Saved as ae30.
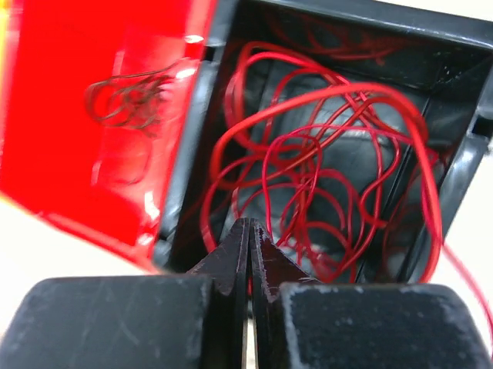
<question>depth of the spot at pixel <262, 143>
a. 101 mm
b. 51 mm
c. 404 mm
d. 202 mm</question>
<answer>d</answer>
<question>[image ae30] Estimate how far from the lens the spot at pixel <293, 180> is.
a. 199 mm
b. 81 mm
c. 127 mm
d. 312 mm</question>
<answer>a</answer>
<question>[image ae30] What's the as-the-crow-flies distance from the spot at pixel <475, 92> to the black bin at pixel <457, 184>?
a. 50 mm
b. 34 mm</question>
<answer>b</answer>
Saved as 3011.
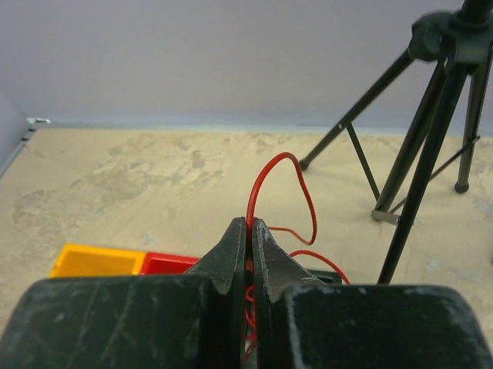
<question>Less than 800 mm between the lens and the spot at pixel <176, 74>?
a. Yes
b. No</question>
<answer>a</answer>
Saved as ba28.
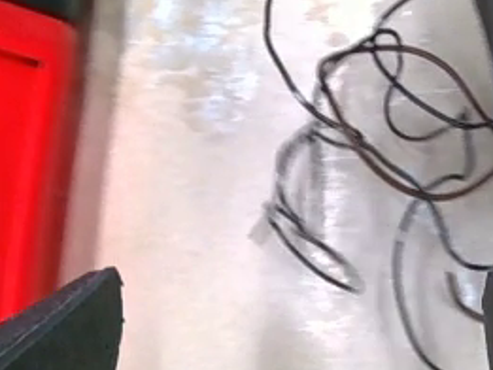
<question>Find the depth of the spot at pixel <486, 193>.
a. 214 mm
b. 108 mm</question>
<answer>a</answer>
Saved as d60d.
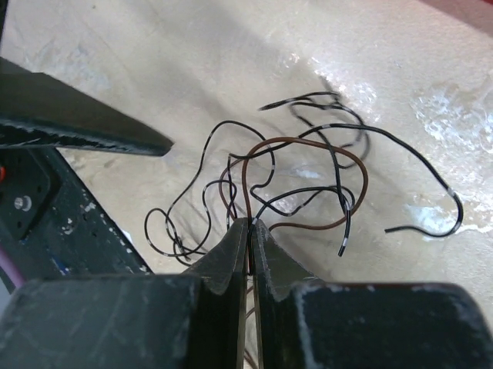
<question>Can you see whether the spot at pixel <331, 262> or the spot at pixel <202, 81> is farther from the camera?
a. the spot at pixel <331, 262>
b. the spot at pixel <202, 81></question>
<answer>b</answer>
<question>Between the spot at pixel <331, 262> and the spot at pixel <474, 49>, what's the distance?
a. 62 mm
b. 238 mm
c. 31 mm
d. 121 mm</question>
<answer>d</answer>
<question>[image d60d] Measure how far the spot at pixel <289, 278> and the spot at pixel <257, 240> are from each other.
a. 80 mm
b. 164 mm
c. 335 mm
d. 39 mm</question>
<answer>d</answer>
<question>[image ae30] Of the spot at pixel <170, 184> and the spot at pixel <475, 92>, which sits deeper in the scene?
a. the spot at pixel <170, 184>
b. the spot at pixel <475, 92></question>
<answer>a</answer>
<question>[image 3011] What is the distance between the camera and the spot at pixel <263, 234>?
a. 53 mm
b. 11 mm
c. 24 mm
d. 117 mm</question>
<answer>d</answer>
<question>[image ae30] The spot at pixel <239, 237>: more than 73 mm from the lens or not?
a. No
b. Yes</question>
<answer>b</answer>
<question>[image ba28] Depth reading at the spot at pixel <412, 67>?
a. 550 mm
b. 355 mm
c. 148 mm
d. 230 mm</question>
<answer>d</answer>
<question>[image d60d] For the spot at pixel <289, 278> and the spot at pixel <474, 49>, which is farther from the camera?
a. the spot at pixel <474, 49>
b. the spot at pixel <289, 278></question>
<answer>a</answer>
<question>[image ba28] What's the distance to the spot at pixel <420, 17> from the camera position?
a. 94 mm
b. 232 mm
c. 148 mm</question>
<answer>b</answer>
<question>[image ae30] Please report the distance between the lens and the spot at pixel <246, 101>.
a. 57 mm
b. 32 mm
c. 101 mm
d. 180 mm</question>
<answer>d</answer>
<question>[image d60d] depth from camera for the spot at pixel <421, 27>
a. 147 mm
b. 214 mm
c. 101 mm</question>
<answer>a</answer>
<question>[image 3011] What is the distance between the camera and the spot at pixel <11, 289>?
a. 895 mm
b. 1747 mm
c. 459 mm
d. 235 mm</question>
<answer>c</answer>
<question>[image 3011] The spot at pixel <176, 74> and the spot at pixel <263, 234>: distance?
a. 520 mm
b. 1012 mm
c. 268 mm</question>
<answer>a</answer>
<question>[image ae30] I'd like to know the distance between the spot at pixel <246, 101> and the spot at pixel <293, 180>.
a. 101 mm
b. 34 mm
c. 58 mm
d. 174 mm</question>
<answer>c</answer>
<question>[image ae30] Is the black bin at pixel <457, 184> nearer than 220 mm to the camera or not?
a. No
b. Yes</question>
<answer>b</answer>
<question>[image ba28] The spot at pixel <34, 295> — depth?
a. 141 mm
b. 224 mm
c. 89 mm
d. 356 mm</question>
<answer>b</answer>
